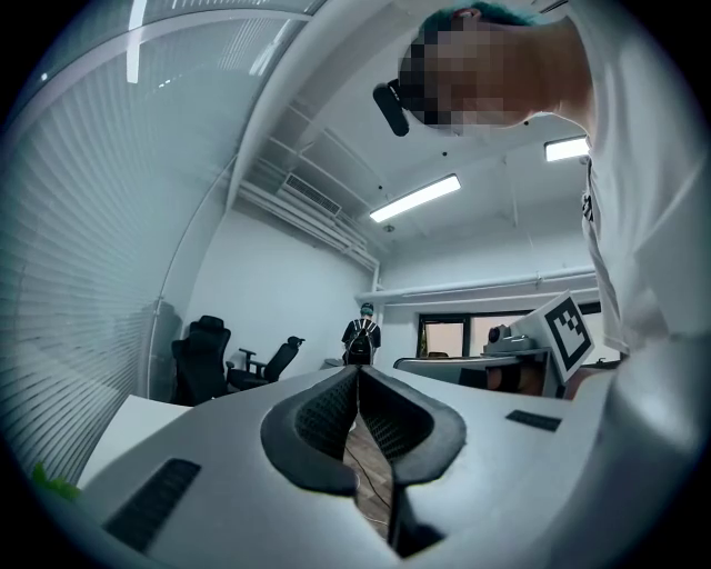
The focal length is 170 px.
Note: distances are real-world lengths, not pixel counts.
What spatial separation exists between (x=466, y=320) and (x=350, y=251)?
2.533 m

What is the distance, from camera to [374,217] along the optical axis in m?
2.316

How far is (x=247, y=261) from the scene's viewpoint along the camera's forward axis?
220.4 centimetres

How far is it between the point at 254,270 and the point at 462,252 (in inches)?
137.93

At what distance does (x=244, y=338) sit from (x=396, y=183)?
128.66 inches

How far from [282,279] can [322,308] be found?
917 millimetres

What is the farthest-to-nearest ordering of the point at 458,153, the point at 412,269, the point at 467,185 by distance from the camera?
1. the point at 412,269
2. the point at 467,185
3. the point at 458,153

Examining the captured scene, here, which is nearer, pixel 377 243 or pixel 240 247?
pixel 240 247

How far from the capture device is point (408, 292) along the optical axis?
2.777m

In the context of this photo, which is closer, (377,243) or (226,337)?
(226,337)

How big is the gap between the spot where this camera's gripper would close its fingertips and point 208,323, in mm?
2523

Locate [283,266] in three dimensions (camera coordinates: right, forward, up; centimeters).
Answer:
(-121.6, 263.2, 27.7)

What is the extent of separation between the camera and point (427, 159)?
1.876 meters

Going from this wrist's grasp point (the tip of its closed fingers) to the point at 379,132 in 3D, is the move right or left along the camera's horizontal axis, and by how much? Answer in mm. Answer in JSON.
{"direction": "right", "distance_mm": 275}

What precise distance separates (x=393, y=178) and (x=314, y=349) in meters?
3.167

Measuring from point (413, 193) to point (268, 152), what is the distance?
2.217 meters

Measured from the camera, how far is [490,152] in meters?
1.432

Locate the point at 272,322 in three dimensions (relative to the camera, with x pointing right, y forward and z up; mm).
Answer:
(-1304, 2384, -623)

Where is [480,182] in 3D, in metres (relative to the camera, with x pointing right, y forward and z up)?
(1.801, 1.880, 1.461)

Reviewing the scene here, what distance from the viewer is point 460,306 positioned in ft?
8.856

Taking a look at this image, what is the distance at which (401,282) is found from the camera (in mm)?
3403

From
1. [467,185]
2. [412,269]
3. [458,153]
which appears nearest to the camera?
[458,153]

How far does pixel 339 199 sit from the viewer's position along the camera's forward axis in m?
2.865

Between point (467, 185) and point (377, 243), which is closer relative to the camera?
point (467, 185)

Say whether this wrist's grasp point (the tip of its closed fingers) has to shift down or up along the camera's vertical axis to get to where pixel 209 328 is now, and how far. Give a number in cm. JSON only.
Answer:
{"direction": "down", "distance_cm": 53.4}

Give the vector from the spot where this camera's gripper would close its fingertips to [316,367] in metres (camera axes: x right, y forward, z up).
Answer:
(-0.749, 2.679, -1.486)

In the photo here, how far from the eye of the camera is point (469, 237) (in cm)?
267.7
